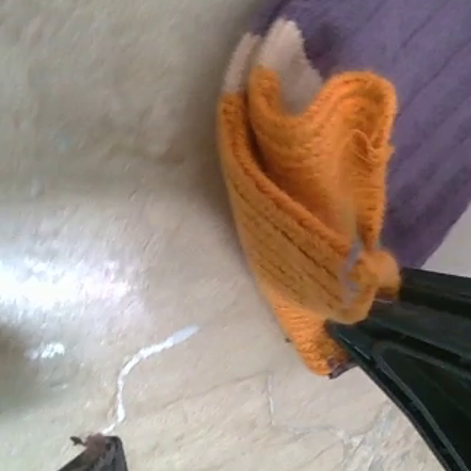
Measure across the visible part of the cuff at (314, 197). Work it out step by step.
Actual size ~ 3.1 cm
Edge pixels: (228, 199), (385, 197)
Apparent size = sqrt((385 - 228)**2 + (199 - 197)**2) = 157 px
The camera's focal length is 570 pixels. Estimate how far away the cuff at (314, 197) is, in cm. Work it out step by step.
Depth = focal length * actual size / apparent size = 570 * 3.1 / 157 = 11.3 cm
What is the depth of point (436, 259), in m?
0.197
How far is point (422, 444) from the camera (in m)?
0.262
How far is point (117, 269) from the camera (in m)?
0.105
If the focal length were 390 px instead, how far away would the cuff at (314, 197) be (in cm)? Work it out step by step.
Depth = focal length * actual size / apparent size = 390 * 3.1 / 157 = 7.7 cm
